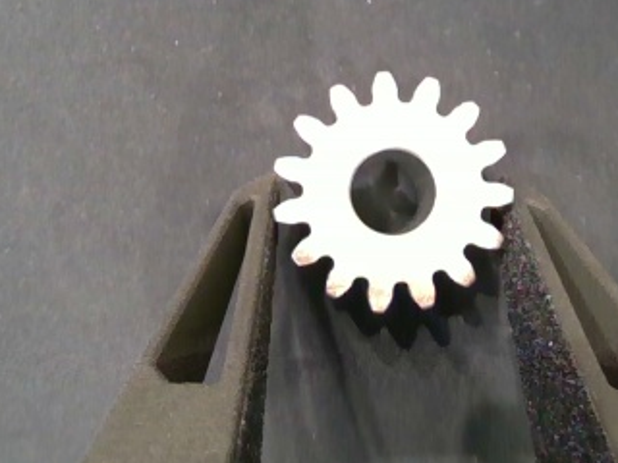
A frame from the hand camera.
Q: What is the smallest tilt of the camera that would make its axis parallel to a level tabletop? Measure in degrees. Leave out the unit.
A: 88
